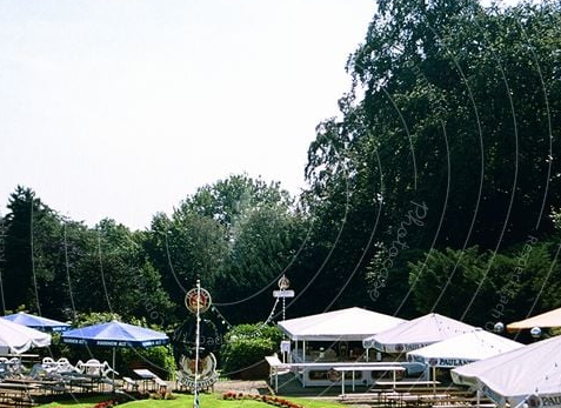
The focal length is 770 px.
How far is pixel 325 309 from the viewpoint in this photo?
24.0 metres

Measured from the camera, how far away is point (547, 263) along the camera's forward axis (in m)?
14.4

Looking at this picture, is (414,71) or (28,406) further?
(414,71)

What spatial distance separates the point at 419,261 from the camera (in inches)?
801

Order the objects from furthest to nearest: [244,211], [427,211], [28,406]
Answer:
1. [244,211]
2. [427,211]
3. [28,406]

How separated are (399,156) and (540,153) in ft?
16.6

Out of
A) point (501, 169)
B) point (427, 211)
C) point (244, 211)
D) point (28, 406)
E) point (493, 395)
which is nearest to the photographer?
point (493, 395)

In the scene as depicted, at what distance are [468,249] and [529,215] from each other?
243 cm

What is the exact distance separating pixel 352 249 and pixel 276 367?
18.9ft

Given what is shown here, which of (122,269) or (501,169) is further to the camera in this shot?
(122,269)

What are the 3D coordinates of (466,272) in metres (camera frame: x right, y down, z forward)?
(3.95, 1.46, 16.50)

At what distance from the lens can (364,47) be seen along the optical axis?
69.5ft

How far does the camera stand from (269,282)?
24032 mm

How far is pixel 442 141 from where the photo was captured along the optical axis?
67.9ft

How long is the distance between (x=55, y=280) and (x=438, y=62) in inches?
507

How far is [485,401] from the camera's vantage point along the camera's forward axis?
13.2 metres

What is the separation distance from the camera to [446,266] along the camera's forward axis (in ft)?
57.1

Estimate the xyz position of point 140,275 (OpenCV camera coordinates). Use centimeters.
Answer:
(-417, 213, 2255)

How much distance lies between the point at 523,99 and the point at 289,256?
9.44 metres

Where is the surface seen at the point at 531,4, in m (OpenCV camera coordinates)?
(5.59, -4.45, 17.80)

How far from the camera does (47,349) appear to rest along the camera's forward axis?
2110cm

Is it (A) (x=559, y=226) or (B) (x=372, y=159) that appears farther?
(B) (x=372, y=159)

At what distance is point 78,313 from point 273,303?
6.17 m
